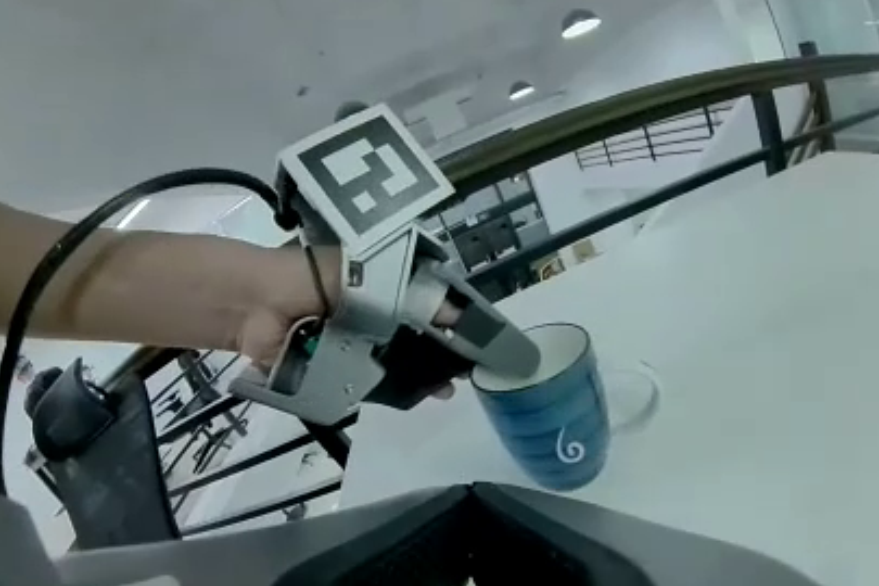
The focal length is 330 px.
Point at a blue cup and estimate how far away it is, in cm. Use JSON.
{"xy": [554, 417], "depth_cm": 17.7}
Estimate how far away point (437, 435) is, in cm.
32.4
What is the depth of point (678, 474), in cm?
18.3
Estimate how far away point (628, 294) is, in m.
0.403
